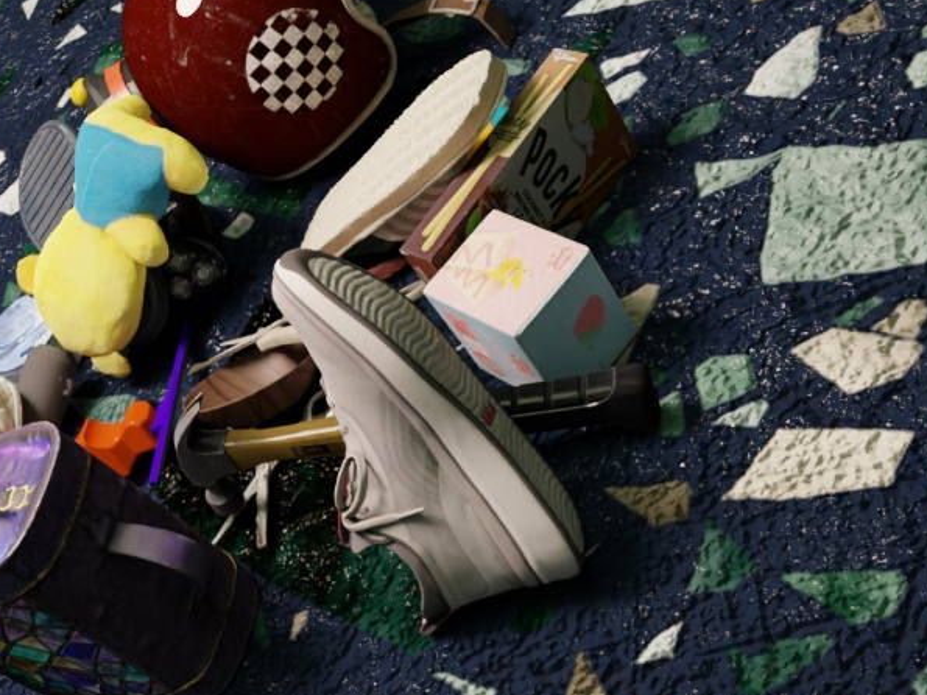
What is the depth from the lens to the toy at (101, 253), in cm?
119.2
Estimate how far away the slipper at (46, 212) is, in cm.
131.0
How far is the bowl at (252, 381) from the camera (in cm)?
109.2
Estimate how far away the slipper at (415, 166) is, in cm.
108.3
